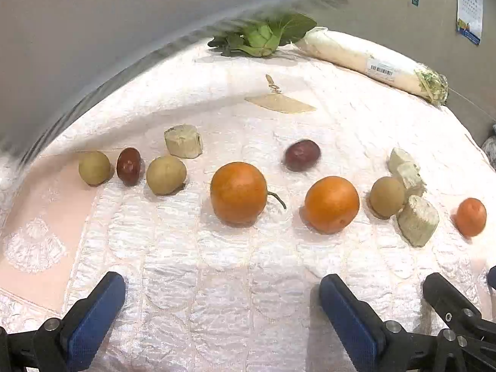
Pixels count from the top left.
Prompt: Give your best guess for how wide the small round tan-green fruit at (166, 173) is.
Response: 0.025 meters

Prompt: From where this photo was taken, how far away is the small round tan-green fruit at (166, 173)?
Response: 0.134 meters

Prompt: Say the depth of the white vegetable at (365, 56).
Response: 0.270 meters

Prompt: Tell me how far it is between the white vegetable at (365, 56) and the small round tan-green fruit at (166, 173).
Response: 0.387 meters

